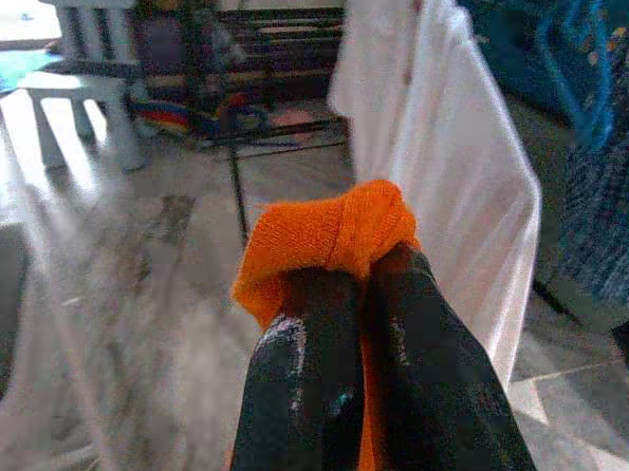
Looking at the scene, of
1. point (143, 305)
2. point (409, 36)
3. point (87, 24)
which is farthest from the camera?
point (87, 24)

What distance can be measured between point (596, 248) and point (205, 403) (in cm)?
72.6

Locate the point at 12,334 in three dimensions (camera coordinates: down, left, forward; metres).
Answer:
(0.099, 0.302, 0.432)

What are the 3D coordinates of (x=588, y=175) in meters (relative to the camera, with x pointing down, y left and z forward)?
(-0.098, -0.448, 0.682)

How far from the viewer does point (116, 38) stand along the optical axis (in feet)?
4.267

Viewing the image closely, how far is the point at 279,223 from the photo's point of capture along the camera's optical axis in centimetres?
7.4

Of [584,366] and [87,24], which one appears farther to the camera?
[87,24]

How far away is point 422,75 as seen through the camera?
0.394m

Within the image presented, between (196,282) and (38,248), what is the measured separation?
0.512 metres

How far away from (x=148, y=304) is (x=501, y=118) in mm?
853

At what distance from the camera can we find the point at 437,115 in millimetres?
391

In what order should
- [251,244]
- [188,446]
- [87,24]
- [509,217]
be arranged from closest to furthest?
[251,244] → [509,217] → [188,446] → [87,24]

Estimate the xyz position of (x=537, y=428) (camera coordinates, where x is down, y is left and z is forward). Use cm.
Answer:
(36.9, -42.6, 80.5)

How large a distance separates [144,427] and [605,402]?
0.900 metres

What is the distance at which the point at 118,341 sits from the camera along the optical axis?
89.2 cm

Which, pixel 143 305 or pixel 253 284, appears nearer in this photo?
pixel 253 284

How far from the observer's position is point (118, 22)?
127.4 cm

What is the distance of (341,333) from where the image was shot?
61 mm

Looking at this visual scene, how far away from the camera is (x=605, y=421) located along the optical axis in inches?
32.46

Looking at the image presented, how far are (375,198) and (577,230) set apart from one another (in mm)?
761

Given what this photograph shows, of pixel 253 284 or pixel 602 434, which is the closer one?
pixel 253 284

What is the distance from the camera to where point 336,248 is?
2.79 inches

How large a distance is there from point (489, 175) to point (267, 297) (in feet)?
1.035
